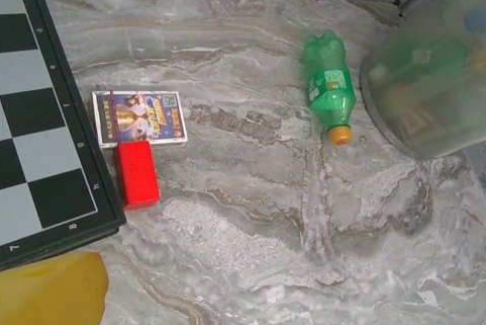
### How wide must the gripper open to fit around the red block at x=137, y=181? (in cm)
about 2.9 cm

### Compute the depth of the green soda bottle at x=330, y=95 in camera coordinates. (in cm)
about 52.2 cm

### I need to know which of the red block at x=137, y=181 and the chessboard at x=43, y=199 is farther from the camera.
the red block

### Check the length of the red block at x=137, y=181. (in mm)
about 63 mm

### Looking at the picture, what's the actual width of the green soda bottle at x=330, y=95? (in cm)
about 5.8 cm

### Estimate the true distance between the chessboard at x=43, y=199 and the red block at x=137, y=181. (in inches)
about 3.0 in

